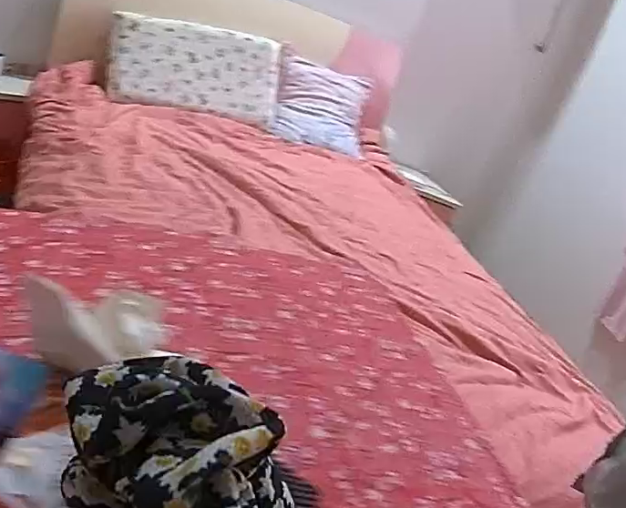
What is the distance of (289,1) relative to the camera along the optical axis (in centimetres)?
218.0

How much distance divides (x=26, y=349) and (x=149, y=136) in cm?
138.7

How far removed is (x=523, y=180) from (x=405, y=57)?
108.0cm

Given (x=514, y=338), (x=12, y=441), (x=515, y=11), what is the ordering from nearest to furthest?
(x=12, y=441), (x=514, y=338), (x=515, y=11)

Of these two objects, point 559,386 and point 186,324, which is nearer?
point 186,324

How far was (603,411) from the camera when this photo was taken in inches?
49.59

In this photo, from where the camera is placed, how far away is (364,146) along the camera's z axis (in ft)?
7.990

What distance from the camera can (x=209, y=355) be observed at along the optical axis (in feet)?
1.176

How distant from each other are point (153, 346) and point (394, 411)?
201 millimetres

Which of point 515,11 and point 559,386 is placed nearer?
point 559,386

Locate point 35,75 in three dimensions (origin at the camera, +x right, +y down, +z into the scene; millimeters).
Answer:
(-998, -737, 1893)

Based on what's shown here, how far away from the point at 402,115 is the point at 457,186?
0.604m

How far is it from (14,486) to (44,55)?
213.6 cm

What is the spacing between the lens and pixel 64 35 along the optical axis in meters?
1.831

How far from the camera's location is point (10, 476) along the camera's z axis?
18.9cm

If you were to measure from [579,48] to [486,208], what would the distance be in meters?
1.180

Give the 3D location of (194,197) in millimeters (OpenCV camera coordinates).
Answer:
(-268, -135, 1281)

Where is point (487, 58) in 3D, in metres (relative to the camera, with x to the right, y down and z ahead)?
(0.960, -1.063, 2.785)

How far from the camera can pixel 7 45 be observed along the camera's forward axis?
72.20 inches

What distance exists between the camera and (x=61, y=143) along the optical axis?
1.303 metres

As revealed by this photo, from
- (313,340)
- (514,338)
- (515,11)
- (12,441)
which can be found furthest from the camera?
(515,11)

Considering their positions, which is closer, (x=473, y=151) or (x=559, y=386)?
(x=559, y=386)

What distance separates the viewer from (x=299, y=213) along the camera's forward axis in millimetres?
1484
